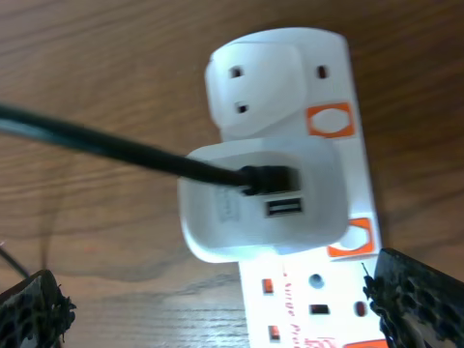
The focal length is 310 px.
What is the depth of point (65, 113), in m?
0.23
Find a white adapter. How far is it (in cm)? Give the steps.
Location: (239, 226)
Edges: (180, 209), (344, 185)
Apparent size = sqrt((344 - 180)^2 + (209 - 185)^2) = 166 px
Real size ≈ 6.6 cm
Depth = focal length * real size / apparent size = 310 * 6.6 / 166 = 12.3 cm
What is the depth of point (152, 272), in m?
0.20
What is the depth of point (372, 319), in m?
0.14
